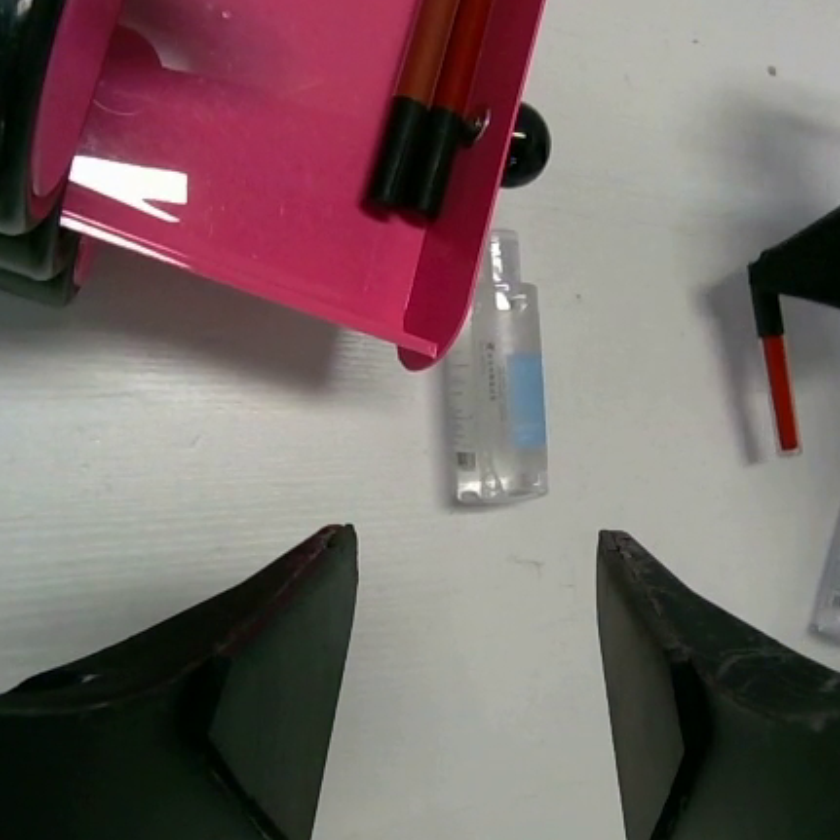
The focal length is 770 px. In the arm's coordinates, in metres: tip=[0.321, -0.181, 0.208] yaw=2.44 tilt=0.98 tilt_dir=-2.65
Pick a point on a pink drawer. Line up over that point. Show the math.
Pink drawer: pixel (242, 199)
Spot straight below the gripper: (270, 501)
Gap right in the image: about -0.024 m
Gap up in the image: about 0.100 m
Image right, in the arm's axes = (cos(yaw), sin(yaw)) = (cos(2.44), sin(2.44)) = (-0.764, 0.645)
Image up, in the arm's axes = (-sin(yaw), cos(yaw)) = (-0.645, -0.764)
Move = gap right * image right + gap up * image up = -0.024 * (-0.764, 0.645) + 0.100 * (-0.645, -0.764) = (-0.046, -0.092) m
Goal = tip + move = (0.321, -0.181) + (-0.046, -0.092) = (0.275, -0.273) m
Distance to move = sqrt((-0.046)^2 + (-0.092)^2) = 0.103 m
Lined up before moving (within 0.02 m)? 0.103 >= 0.02, so no
